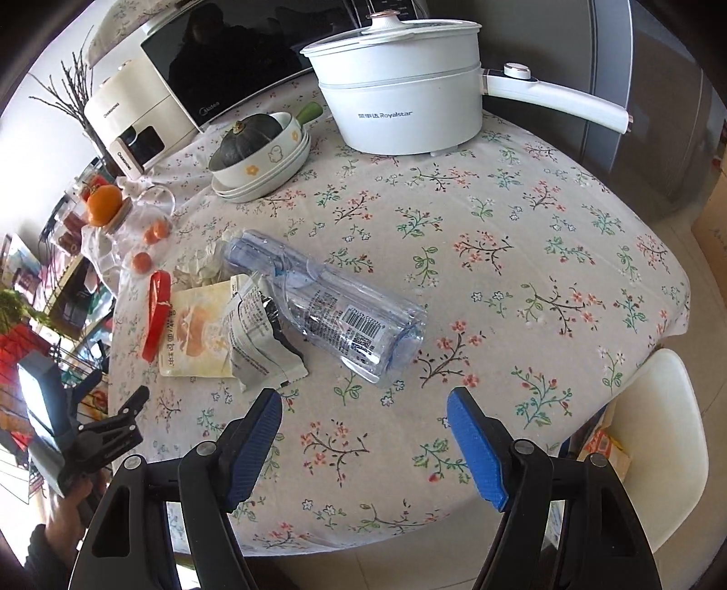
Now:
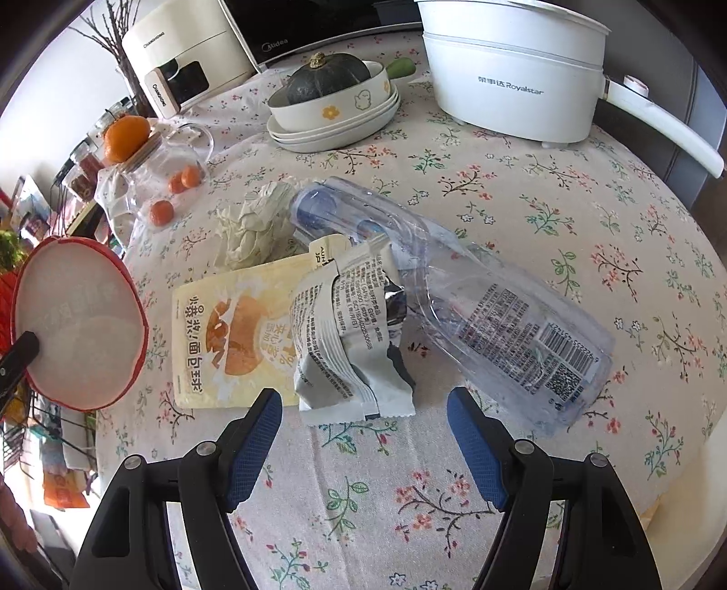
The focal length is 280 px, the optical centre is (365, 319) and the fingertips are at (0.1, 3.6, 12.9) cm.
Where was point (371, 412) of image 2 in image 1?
[282, 381]
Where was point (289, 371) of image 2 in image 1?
[219, 355]
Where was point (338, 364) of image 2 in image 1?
[250, 350]
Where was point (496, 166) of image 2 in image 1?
[382, 187]
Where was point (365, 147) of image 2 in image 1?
[283, 192]
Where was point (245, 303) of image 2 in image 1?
[197, 311]
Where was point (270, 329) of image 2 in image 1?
[210, 329]
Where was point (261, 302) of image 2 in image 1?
[206, 311]
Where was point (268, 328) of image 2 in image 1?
[209, 328]
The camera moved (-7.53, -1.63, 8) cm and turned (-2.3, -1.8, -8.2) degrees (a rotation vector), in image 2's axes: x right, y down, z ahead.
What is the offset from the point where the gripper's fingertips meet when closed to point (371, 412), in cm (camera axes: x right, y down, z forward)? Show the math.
In image 1: (282, 381)
Lens distortion: too large to triangulate
Depth ≈ 15.0 cm
Right of the camera ≈ 0.3 cm
Down from the camera ≈ 5.2 cm
Offset = (right, down, depth) - fingertips = (0.3, 5.2, 15.0) - (0.1, 3.6, 12.9) = (0.2, 1.6, 2.1) cm
Would the fingertips close on that exact spot? no
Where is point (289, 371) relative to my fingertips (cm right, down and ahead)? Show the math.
In image 1: (219, 355)
Lens distortion: too large to triangulate
Depth ≈ 16.4 cm
Right of the camera ≈ -4.6 cm
Down from the camera ≈ 3.1 cm
Offset = (right, down, depth) - fingertips = (-4.6, 3.1, 16.4) - (0.1, 3.6, 12.9) = (-4.7, -0.5, 3.5) cm
Would the fingertips close on that exact spot? no
